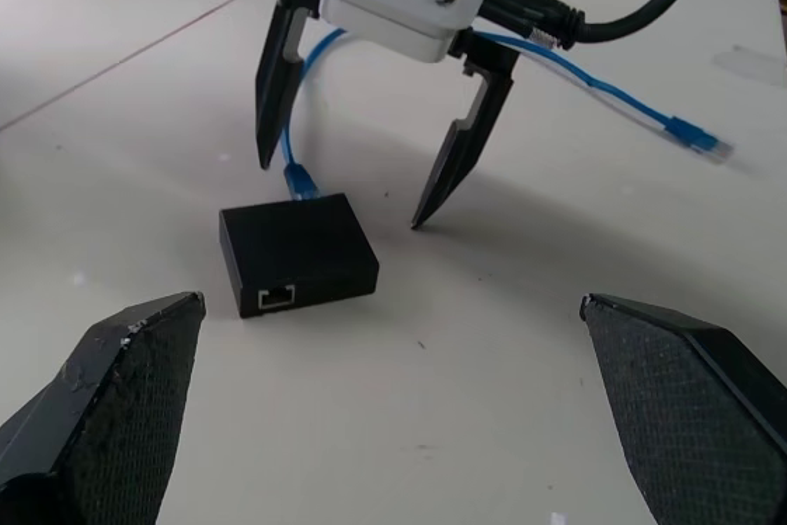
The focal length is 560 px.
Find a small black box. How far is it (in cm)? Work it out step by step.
Location: (295, 254)
Endpoints: (228, 265), (367, 239)
Span in the image = sqrt((367 - 228)**2 + (265 - 239)**2) = 141 px
True span ~ 5.4 cm
Distance = focal length * true span / span in the image = 560 * 5.4 / 141 = 21.4 cm
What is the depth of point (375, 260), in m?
0.21
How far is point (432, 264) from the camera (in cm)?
22.6
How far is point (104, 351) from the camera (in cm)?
7.0
